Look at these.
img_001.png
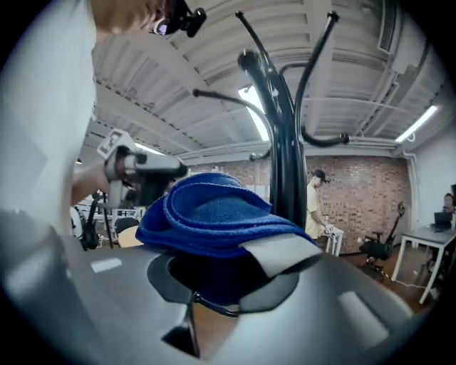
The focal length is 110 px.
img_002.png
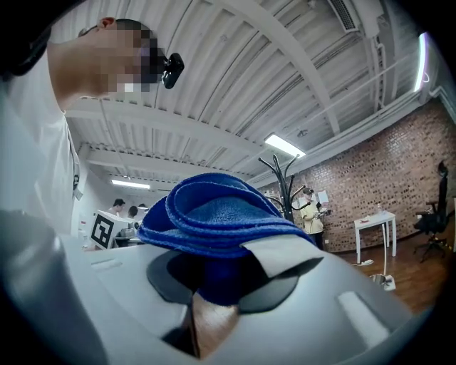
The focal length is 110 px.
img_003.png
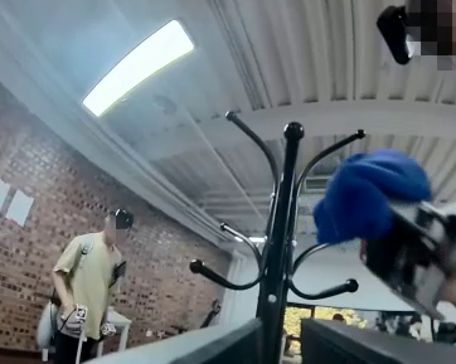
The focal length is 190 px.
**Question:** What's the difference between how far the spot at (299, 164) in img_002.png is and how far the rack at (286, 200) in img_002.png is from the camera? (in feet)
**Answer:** 6.8 ft.

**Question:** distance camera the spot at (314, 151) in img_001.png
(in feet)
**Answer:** 6.7 ft.

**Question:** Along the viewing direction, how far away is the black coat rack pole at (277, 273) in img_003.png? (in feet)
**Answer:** 0.8 ft.

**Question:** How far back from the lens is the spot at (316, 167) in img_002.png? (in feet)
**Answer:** 7.5 ft.

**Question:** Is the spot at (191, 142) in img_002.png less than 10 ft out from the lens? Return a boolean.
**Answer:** True

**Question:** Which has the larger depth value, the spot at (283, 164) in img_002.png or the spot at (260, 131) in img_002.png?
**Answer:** The spot at (283, 164) in img_002.png.

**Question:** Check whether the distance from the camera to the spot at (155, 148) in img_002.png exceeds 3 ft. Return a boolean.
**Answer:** True

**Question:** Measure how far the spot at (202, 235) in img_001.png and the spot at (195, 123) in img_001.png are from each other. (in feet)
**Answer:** 9.0 ft.

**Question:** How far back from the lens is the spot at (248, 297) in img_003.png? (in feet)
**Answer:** 12.1 ft.

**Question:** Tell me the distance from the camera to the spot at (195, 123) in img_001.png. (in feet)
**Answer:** 7.6 ft.

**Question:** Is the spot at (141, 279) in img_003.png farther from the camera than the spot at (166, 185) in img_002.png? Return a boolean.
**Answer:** False

